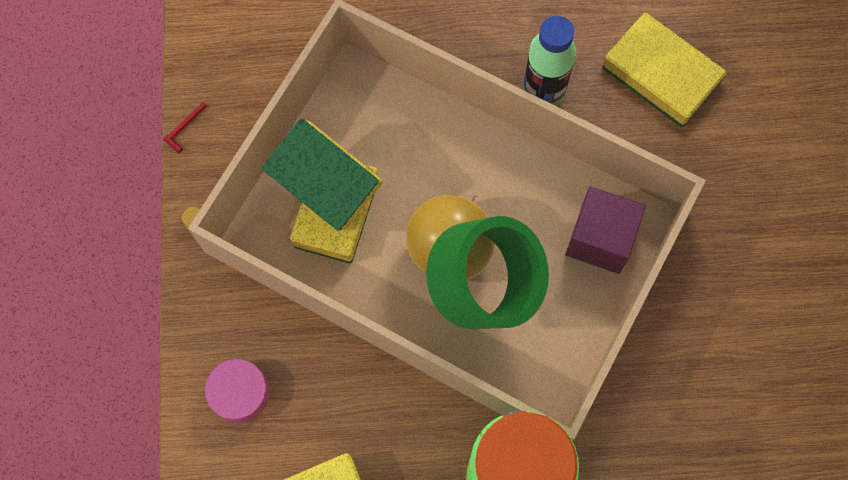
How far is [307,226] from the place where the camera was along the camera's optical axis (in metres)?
0.992

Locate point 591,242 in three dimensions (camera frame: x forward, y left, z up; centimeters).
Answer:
(95.7, -14.9, -0.2)

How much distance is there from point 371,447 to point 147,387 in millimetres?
1034

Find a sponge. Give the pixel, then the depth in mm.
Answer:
(322, 174), 951 mm

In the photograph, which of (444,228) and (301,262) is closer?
(444,228)

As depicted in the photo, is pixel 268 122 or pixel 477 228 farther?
pixel 268 122

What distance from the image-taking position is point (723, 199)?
102.7 cm

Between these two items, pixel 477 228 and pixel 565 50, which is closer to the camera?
pixel 477 228

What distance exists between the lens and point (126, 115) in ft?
6.724

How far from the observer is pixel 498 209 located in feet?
3.359

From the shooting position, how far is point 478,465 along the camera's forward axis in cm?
81.1

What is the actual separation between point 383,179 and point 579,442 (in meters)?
0.307

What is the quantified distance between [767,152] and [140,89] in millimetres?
1364

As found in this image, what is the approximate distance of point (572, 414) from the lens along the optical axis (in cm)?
96.6

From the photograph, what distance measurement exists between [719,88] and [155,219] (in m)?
1.221

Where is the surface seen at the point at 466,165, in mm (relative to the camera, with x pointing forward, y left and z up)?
(1037, -41, 72)

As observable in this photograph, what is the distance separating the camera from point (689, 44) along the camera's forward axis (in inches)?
41.24

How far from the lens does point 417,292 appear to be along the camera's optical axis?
1.001 m
